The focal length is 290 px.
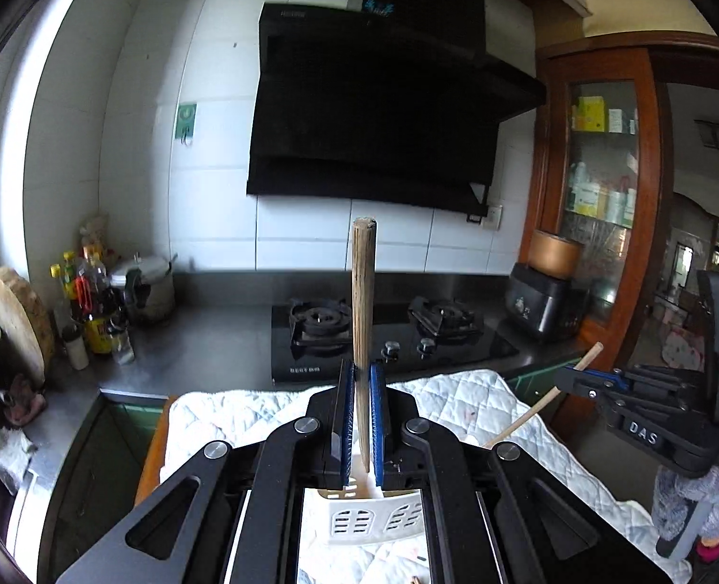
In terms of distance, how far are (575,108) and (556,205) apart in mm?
501

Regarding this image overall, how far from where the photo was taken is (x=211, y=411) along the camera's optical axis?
475mm

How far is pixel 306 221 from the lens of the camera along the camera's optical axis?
997 mm

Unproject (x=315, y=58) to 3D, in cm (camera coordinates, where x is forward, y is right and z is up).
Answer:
(67.3, -13.6, 70.8)

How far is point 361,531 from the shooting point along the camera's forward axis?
26.6cm

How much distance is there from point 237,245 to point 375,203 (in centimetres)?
51.8

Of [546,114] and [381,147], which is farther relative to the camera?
[546,114]

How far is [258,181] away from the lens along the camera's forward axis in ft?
2.775

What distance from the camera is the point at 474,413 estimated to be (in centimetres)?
54.3

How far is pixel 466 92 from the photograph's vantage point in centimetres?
78.4

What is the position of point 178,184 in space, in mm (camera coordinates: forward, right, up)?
(823, -626, 370)

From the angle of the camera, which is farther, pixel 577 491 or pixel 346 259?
pixel 346 259

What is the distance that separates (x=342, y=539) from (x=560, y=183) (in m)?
1.438

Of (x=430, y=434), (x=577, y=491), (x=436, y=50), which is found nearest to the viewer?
(x=430, y=434)

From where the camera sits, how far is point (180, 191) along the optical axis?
0.835m

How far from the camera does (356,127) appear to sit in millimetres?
832

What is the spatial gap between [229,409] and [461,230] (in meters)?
1.070

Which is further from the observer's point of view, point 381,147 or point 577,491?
point 381,147

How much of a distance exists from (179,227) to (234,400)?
69.0 centimetres

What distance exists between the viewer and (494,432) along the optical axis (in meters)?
0.488

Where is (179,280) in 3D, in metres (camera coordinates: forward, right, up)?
(0.907, -0.641, 0.041)

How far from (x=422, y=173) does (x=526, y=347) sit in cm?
70.1

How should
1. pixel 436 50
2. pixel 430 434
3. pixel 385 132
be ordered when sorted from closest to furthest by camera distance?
pixel 430 434
pixel 436 50
pixel 385 132
